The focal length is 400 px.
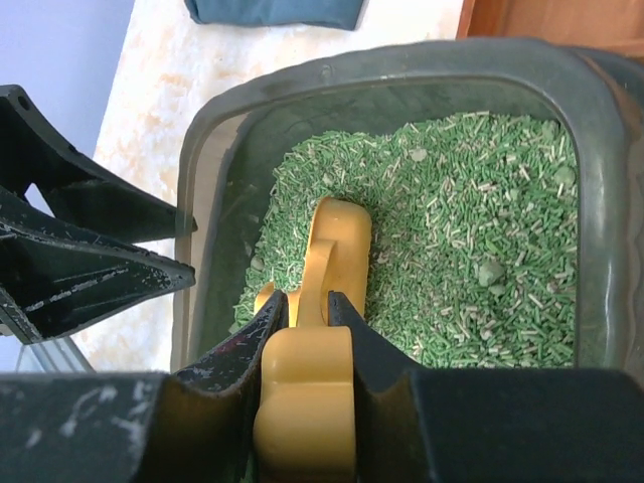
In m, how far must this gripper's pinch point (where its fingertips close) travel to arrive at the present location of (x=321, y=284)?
0.020

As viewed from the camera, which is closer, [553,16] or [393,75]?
[393,75]

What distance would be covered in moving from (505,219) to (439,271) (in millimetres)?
44

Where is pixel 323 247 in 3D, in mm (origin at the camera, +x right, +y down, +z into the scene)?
(1, 1, 185)

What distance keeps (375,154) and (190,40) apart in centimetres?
30.0

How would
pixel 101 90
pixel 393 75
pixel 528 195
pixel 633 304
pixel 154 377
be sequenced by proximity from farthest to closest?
1. pixel 101 90
2. pixel 528 195
3. pixel 393 75
4. pixel 633 304
5. pixel 154 377

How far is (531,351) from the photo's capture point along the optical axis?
178mm

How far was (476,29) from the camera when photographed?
8.19 inches

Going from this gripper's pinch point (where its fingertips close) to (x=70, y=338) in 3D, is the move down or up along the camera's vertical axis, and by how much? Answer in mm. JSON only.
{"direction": "down", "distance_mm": 113}

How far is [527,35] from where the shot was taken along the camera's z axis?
22.2 cm

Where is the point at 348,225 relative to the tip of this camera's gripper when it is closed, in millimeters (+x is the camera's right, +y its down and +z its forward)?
(17, -30, 51)

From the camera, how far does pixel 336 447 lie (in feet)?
0.199

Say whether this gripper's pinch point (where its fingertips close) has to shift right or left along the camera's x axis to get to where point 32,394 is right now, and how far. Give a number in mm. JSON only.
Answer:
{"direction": "left", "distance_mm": 21}

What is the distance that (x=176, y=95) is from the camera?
17.49 inches

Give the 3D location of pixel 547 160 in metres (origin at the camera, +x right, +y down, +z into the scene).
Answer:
(0.117, -0.044, 0.202)

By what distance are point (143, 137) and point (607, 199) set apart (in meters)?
0.492

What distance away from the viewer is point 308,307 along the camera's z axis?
12.2 cm

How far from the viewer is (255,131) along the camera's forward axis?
0.869 ft

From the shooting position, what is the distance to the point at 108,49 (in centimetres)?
56.8

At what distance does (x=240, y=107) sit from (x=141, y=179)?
0.327 m

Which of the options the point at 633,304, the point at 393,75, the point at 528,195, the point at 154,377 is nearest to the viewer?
the point at 154,377

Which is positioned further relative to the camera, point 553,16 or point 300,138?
point 300,138

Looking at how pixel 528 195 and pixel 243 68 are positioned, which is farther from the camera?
pixel 243 68

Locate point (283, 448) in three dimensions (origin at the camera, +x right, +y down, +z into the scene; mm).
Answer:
(-6, 32, 61)

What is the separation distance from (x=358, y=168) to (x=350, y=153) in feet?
0.045

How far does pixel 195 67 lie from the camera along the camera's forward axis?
42.7 centimetres

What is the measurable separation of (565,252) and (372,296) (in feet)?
0.356
